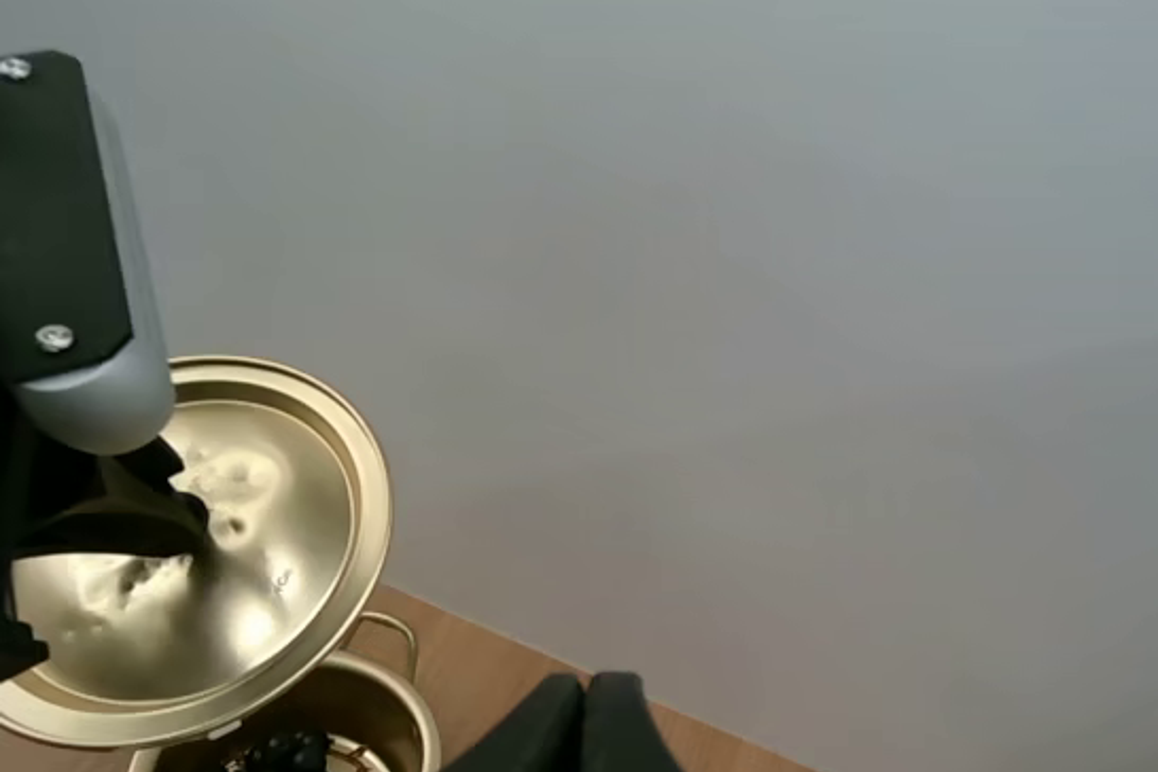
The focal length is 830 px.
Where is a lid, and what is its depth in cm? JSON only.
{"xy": [172, 645], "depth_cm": 31.1}
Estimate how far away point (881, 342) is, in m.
0.45
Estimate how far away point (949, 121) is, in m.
0.38
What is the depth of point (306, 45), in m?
0.45
